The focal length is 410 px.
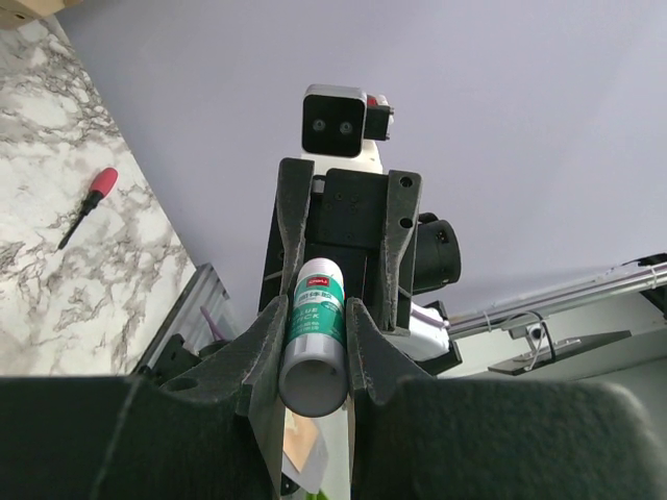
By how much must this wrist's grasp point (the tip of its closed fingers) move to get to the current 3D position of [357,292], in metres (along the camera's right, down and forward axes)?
(0.019, 0.004, 0.098)

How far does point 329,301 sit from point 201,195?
2.266 feet

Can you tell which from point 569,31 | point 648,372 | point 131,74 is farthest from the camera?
point 648,372

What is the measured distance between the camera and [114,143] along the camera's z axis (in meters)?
0.65

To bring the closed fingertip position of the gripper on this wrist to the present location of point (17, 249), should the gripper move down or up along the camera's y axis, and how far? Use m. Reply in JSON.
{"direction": "up", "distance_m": 0.025}

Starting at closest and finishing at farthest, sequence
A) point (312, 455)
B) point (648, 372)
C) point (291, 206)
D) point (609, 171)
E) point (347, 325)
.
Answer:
1. point (347, 325)
2. point (291, 206)
3. point (609, 171)
4. point (312, 455)
5. point (648, 372)

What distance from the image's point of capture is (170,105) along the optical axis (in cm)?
69.3

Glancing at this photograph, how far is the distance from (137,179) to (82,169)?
4.79 inches

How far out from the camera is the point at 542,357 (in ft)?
2.32

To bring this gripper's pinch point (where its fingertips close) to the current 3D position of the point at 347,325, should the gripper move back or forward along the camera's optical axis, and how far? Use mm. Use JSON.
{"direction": "back", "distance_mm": 26}

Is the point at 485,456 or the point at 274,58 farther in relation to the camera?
the point at 274,58

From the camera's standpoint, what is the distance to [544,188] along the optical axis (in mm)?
750

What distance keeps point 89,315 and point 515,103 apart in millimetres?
712

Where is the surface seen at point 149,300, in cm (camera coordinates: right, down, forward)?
(-28.7, 7.0, 62.3)

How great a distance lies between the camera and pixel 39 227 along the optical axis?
462mm

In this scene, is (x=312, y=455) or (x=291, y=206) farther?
(x=312, y=455)

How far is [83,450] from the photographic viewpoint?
0.110 feet

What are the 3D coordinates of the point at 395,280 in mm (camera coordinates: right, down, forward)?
(29, 13, 205)

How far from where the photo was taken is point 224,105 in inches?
27.32

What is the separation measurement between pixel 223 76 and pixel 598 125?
2.106 ft

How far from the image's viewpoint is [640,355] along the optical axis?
2.67 meters

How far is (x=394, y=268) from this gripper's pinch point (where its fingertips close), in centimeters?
7.1

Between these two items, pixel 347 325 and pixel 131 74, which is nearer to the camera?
pixel 347 325

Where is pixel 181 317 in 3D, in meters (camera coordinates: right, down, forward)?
(-0.264, 0.106, 0.693)

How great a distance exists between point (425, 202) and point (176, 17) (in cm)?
51.8

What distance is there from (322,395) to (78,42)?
2.494ft

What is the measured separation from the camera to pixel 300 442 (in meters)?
0.91
